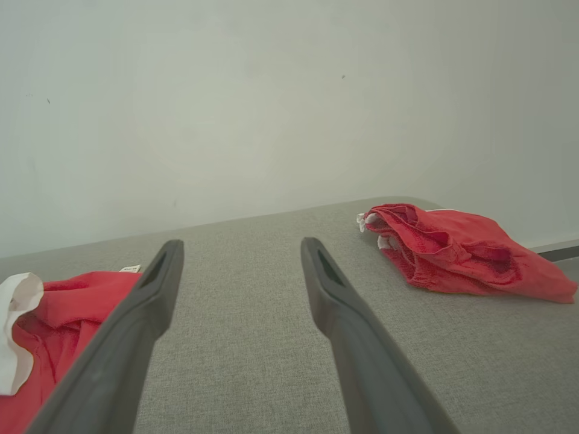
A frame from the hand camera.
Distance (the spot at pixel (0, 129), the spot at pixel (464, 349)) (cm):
82
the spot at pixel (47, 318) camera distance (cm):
24
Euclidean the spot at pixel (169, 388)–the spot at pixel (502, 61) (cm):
81
